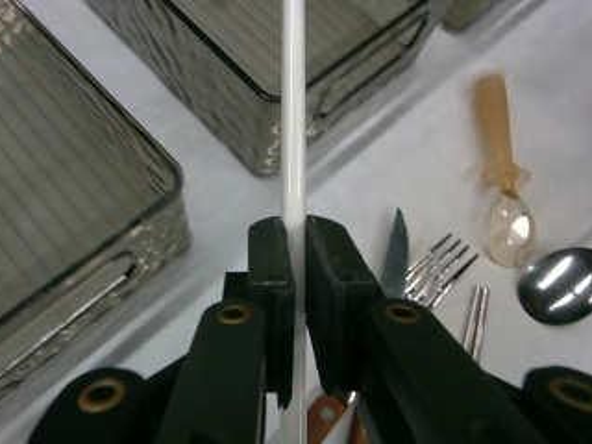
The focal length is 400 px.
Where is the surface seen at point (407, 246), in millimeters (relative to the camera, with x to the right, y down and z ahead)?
(62, 14, 230)

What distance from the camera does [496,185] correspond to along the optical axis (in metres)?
0.26

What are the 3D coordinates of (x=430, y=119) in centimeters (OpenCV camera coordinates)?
(8.8, -6.8, 27.3)

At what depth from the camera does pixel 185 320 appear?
0.675 feet

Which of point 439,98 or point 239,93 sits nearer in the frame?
point 239,93

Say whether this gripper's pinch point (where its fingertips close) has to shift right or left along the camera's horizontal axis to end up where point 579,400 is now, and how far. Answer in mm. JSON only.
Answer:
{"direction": "right", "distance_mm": 38}

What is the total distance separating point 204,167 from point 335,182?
0.08m

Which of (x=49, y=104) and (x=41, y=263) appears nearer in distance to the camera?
(x=41, y=263)

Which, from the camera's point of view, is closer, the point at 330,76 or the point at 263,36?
the point at 330,76

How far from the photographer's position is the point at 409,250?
0.24 m

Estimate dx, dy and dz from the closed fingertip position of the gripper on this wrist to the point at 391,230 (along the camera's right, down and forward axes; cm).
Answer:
(5.6, -0.3, 12.7)

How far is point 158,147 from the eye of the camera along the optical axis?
155 mm

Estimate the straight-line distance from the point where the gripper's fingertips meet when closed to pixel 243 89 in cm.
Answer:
9.5

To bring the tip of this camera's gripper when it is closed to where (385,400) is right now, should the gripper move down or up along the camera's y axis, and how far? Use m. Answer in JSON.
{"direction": "down", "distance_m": 0.021}

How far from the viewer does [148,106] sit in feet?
0.80

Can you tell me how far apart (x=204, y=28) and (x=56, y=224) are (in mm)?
162

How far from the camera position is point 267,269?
75mm

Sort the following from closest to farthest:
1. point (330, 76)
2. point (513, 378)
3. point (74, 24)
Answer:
point (330, 76)
point (513, 378)
point (74, 24)

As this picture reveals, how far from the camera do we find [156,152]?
6.15 inches

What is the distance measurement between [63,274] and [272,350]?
95 millimetres

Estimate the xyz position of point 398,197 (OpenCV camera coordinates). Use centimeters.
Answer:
(6.2, -1.5, 25.0)

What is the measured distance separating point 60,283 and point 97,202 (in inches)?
3.87

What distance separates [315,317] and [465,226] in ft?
0.63

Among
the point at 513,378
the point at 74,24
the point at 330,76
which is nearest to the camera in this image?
the point at 330,76

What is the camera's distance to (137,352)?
0.20 meters

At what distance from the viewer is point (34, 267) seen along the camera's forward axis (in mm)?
200

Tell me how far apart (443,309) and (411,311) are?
172mm
